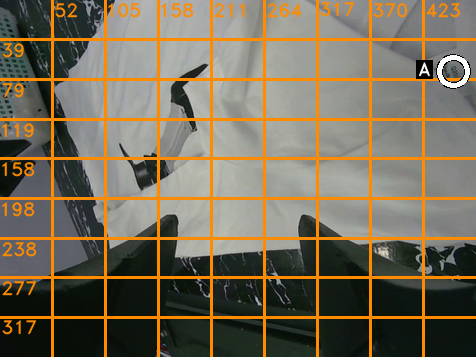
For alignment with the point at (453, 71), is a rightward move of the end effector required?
Yes.
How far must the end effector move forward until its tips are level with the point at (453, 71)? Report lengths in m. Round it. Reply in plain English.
Counting only the direction the gripper points, the point at (453, 71) is ahead of the jaw tips by 0.08 m.
